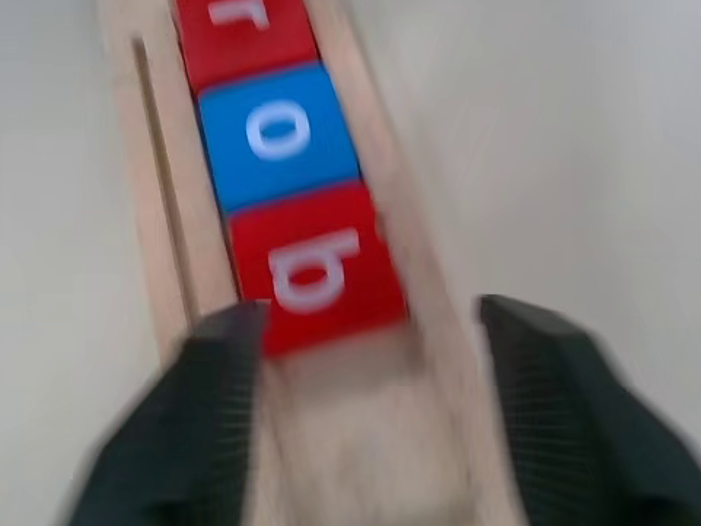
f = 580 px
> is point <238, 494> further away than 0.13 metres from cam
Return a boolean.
False
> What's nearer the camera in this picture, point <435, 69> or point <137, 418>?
Point <137, 418> is in front.
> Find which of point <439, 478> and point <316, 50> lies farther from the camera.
It's point <316, 50>.
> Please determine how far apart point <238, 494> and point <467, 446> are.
It comes to 0.054 metres.
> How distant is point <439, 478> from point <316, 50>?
I get 0.105 metres.
